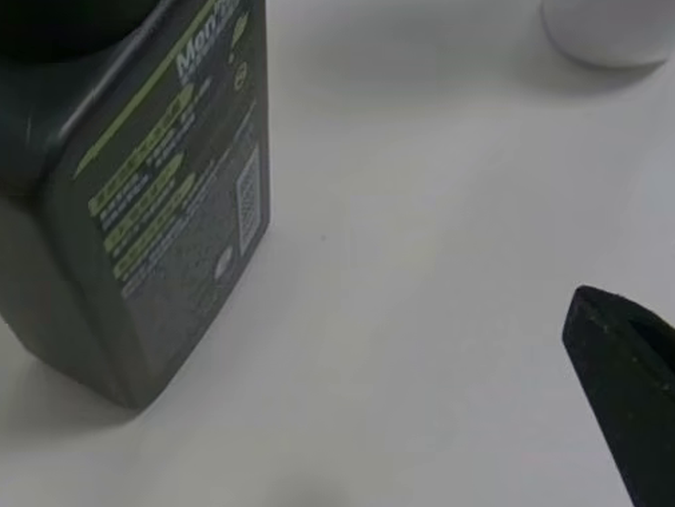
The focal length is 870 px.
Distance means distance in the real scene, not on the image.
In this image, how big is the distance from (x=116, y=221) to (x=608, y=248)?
0.447 ft

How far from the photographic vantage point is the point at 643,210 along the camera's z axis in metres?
0.234

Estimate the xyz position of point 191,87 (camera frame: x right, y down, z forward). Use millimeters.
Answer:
(-24, -26, 139)

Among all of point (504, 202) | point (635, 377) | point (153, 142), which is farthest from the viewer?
point (504, 202)

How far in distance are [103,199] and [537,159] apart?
14.2cm

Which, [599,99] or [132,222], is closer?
[132,222]

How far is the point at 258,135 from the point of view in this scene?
18.4 cm

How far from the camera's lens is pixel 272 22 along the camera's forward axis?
263mm

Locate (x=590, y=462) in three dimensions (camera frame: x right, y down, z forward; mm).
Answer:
(55, 47, 201)

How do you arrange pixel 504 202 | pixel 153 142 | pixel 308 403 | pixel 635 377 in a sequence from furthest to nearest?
pixel 504 202 → pixel 308 403 → pixel 153 142 → pixel 635 377

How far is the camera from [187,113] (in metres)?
0.142

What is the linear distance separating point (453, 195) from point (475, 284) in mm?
26

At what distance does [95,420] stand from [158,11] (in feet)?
0.362

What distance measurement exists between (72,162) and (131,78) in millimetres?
15

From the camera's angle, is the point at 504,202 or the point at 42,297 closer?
the point at 42,297

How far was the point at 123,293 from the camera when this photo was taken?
15.1cm

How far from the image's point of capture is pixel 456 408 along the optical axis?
0.205 m

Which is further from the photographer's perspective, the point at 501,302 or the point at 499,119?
the point at 499,119

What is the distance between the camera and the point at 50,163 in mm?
113

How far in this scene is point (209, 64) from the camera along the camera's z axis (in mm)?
142

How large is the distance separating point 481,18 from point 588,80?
0.035m

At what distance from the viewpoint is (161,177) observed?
0.143 meters

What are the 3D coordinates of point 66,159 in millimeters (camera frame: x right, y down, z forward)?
(-37, -13, 115)
